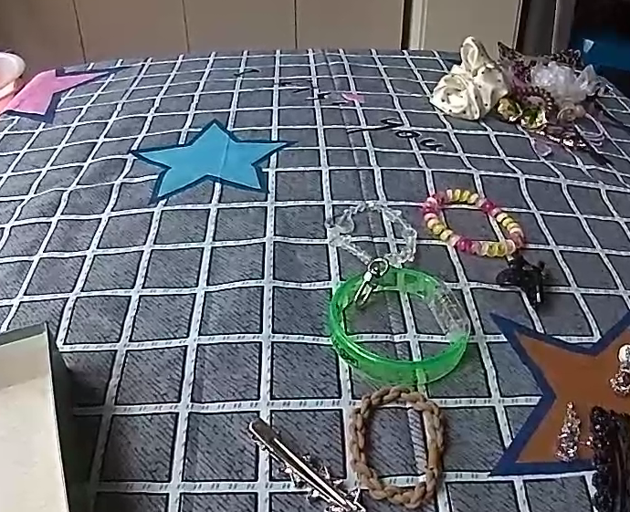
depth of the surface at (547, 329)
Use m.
0.311 metres

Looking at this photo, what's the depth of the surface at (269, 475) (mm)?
233 millimetres

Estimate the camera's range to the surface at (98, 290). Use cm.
32.5 centimetres

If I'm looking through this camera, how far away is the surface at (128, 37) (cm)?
141.1 centimetres

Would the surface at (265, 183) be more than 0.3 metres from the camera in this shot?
Yes

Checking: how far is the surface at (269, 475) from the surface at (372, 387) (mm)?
70 millimetres

